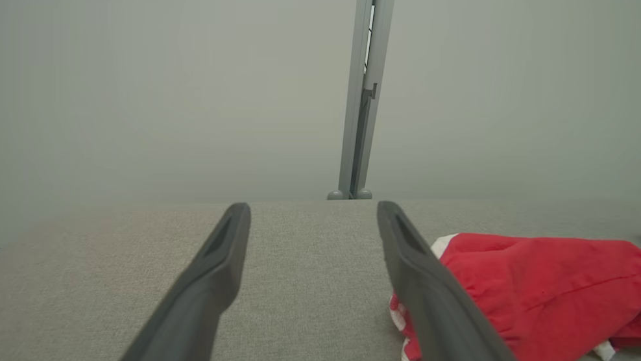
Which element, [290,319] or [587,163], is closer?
[290,319]

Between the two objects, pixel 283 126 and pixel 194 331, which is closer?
pixel 194 331

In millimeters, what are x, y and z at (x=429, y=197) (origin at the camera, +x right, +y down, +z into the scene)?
(290, 45, 852)

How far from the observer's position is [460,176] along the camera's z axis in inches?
32.76

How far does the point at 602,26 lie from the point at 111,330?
40.29 inches

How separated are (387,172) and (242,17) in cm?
47.9

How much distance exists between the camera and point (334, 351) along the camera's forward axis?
24.9 centimetres

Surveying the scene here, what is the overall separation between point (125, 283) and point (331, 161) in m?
0.536

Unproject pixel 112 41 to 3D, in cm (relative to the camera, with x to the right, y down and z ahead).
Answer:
(-40.5, -27.1, 61.2)

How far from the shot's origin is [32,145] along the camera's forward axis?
0.683m

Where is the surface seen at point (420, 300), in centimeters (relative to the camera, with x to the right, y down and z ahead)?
(2.3, 2.8, 7.2)

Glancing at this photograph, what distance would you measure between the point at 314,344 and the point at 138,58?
642 mm

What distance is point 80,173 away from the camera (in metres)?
0.723

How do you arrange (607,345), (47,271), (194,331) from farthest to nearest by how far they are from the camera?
1. (47,271)
2. (607,345)
3. (194,331)

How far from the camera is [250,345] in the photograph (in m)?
0.250

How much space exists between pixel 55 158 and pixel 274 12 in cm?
58.4

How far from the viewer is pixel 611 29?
0.691 m

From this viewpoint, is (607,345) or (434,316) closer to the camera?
(434,316)

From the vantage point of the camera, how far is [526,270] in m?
0.251

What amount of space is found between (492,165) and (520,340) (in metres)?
0.696

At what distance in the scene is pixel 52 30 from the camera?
23.30 inches

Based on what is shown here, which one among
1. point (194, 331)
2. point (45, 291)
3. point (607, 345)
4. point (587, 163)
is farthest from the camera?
point (587, 163)

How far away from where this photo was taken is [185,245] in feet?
1.210
